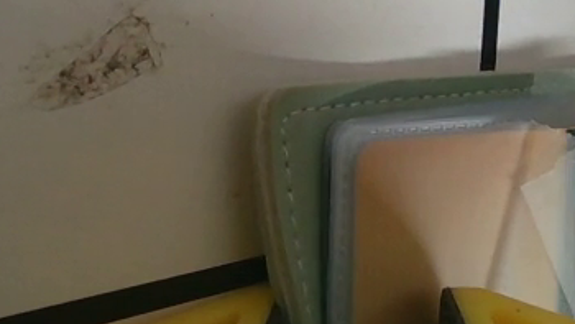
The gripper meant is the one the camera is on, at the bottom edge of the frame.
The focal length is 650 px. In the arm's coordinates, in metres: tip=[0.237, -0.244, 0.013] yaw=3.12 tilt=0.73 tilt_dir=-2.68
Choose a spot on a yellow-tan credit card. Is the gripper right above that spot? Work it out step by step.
Yellow-tan credit card: at (467, 226)
Going straight down, the gripper lands at: (366, 316)
Error right in the image ≈ 0.016 m
Error up in the image ≈ 0.010 m
Image right, in the arm's axes = (cos(yaw), sin(yaw)) = (cos(3.12), sin(3.12)) = (-1.000, 0.022)
Image up, in the arm's axes = (-sin(yaw), cos(yaw)) = (-0.022, -1.000)
Move = error right × image right + error up × image up = 0.016 × (-1.000, 0.022) + 0.010 × (-0.022, -1.000) = (-0.016, -0.010) m
Goal = tip + move = (0.237, -0.244) + (-0.016, -0.010) = (0.221, -0.254) m
Distance to move = √((-0.016)² + (-0.010)²) = 0.019 m
Lined up (within 0.02 m)? 0.019 < 0.02, so yes
